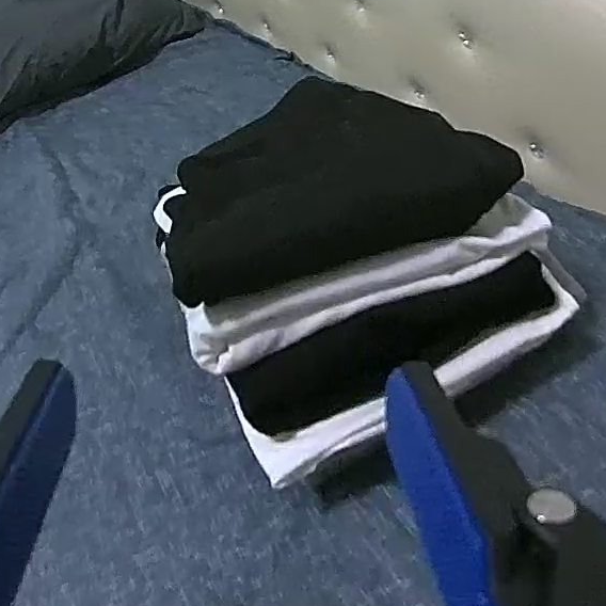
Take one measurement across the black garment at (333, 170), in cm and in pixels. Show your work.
Physical size ≈ 20.3 cm
Edges: (175, 215), (471, 132)
Apparent size = √((471 - 175)² + (215 - 132)²) = 307 px
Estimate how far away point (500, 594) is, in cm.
6.6
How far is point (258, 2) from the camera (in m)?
1.081
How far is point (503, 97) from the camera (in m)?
0.641
